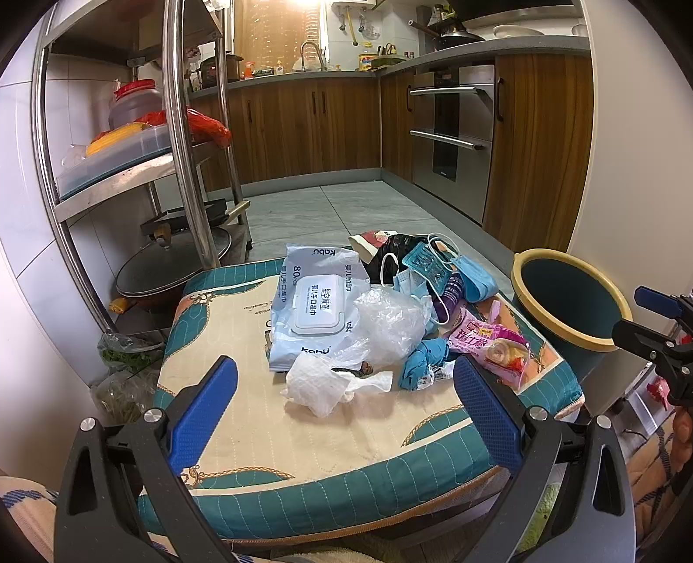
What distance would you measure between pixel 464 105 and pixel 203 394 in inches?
42.85

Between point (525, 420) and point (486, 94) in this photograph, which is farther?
point (486, 94)

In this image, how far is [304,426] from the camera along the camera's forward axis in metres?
0.225

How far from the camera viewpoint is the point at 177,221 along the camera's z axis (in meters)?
0.705

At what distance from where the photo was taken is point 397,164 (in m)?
1.494

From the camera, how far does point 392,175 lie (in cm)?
160.5

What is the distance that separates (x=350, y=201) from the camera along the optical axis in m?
1.451

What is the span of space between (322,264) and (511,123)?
2.389 ft

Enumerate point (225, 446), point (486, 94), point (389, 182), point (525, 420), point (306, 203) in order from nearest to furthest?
point (525, 420) → point (225, 446) → point (486, 94) → point (306, 203) → point (389, 182)

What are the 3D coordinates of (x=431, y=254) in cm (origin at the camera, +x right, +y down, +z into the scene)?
(12.4, -4.0, 37.7)

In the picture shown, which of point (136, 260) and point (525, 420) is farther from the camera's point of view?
point (136, 260)

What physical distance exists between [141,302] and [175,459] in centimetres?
53.7

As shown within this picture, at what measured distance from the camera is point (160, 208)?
840 millimetres

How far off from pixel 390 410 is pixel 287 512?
0.138 m

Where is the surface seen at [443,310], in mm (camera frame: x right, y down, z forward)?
(118, 35, 312)

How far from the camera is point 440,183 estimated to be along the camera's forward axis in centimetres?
109.2

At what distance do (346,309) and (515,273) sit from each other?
0.274m

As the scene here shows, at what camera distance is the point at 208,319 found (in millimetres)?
354

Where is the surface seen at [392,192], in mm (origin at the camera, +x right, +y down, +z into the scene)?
(280, -540, 1562)

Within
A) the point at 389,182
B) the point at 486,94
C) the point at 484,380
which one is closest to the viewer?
the point at 484,380

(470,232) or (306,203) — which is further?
(306,203)

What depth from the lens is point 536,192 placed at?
58.7 cm

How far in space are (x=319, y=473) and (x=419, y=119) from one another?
4.502ft
